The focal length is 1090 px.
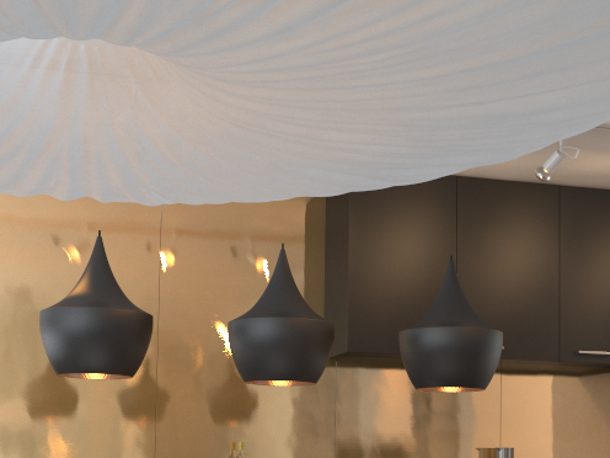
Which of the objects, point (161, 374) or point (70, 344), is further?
point (161, 374)

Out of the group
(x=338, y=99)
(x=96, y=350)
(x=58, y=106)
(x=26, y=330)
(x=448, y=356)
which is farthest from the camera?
(x=26, y=330)

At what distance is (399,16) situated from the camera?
88cm

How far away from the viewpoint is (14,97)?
117cm

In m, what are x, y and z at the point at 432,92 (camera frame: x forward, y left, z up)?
(1.03, -0.12, 0.12)

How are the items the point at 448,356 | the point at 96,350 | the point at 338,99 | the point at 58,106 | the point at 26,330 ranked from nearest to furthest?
the point at 338,99
the point at 58,106
the point at 96,350
the point at 448,356
the point at 26,330

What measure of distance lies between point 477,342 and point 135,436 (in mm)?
2625

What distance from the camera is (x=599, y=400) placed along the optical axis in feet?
22.6

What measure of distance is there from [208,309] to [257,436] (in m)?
0.79

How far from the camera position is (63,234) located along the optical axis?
6203 millimetres

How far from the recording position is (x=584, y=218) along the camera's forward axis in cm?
656

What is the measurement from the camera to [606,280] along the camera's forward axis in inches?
257

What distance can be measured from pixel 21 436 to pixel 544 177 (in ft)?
10.2

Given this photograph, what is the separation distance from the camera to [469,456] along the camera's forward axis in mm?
6576

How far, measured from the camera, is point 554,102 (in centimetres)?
112

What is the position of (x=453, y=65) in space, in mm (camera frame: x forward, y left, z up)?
(980, -129, 140)

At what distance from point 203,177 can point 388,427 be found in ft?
17.5

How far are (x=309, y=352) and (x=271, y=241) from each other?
2.57 metres

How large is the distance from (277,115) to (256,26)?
228 mm

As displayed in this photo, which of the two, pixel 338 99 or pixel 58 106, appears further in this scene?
pixel 58 106

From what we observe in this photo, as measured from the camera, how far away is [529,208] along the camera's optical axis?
648 cm

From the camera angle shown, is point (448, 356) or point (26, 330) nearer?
point (448, 356)

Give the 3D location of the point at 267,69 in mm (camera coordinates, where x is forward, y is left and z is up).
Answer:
(977, 33, 137)
